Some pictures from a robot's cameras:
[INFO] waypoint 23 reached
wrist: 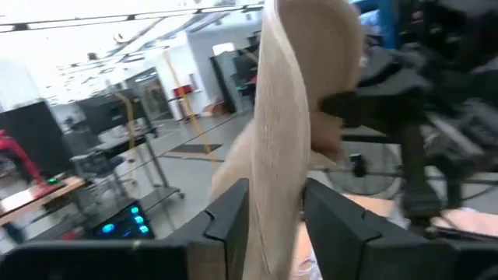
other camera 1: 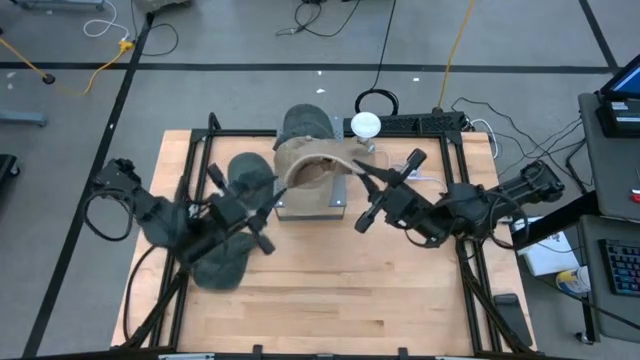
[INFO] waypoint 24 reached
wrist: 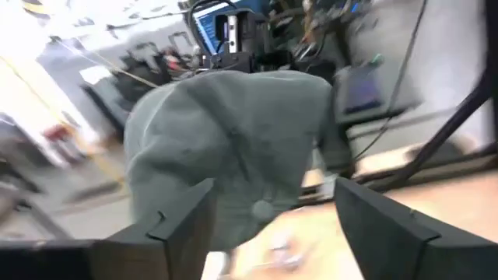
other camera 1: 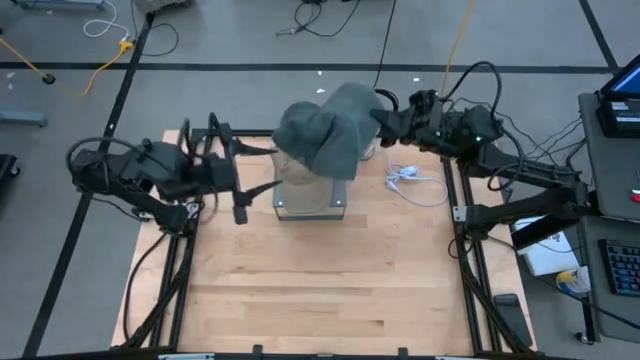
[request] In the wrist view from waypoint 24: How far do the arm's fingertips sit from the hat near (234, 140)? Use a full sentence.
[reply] Measured at the fingertips, my distance to the hat near (234, 140) is 64 mm.
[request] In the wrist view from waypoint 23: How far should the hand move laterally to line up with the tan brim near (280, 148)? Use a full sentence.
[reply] With respect to the gripper tips, the lateral displacement of the tan brim near (280, 148) is 2 mm to the right.
